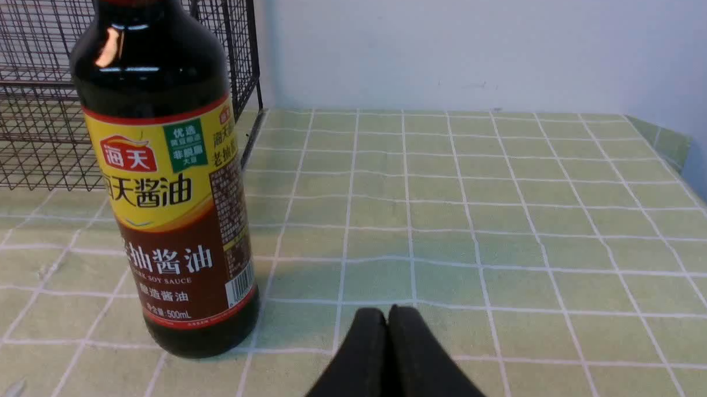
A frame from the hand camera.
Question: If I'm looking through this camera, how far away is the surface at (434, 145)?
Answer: 52.3cm

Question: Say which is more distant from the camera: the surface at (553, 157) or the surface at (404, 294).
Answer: the surface at (553, 157)

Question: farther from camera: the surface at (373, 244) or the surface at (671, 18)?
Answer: the surface at (671, 18)

